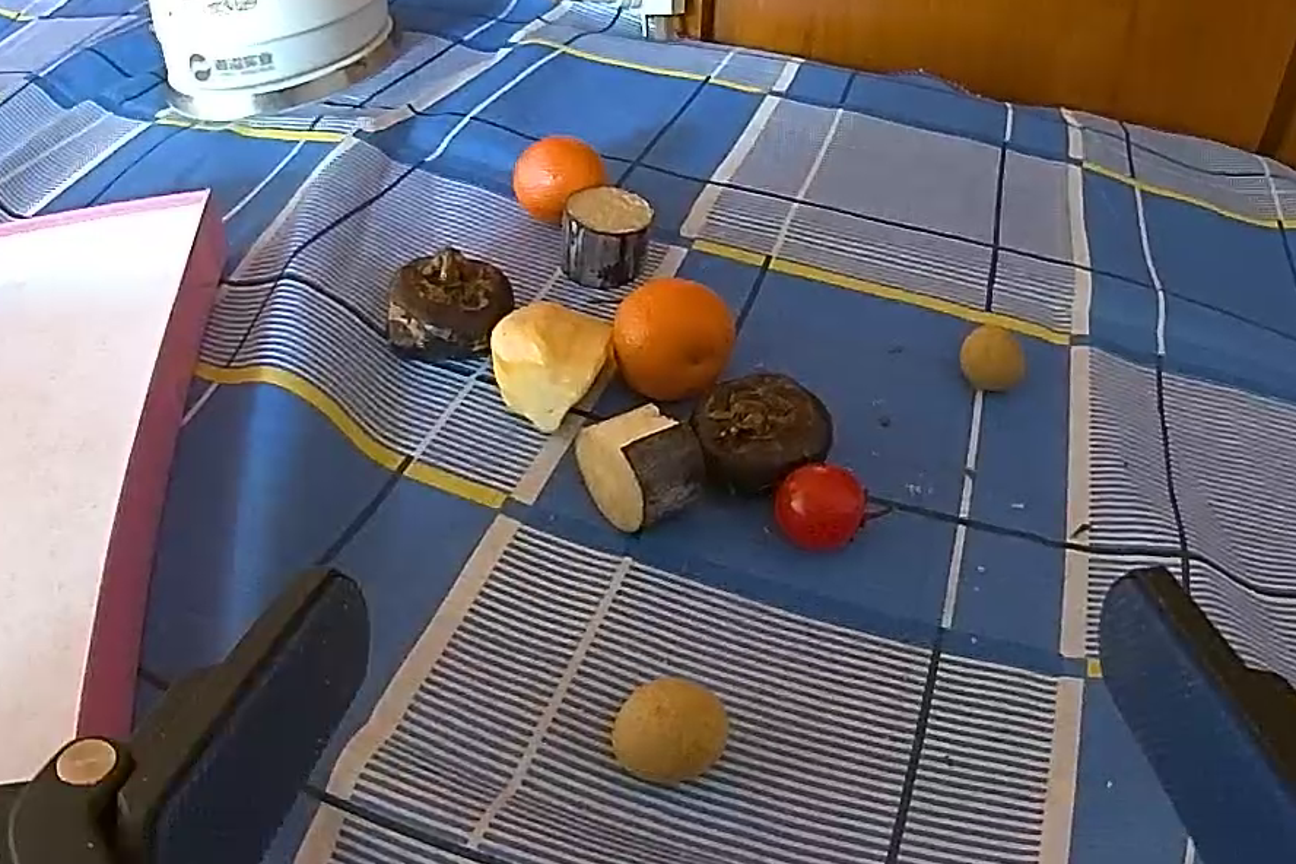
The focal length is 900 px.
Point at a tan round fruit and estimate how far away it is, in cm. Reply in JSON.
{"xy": [667, 729], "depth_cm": 19.2}
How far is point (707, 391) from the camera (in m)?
0.307
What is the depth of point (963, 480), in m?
0.290
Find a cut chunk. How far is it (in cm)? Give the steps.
Pixel: (638, 466)
Opposite edges: (616, 415), (666, 514)
Apparent span = √((666 - 616)² + (514 - 415)²) = 111 px
Physical span ≈ 3.2 cm
Distance from the camera = focal length × physical span / apparent span = 900 × 3.2 / 111 = 25.9 cm
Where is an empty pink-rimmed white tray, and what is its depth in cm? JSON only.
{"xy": [161, 397], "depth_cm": 25.2}
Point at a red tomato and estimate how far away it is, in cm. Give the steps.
Pixel: (820, 502)
Opposite edges: (785, 473), (852, 540)
Apparent span = √((852 - 785)² + (540 - 473)²) = 95 px
Physical span ≈ 2.8 cm
Distance from the camera = focal length × physical span / apparent span = 900 × 2.8 / 95 = 26.5 cm
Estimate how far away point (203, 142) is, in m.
0.420
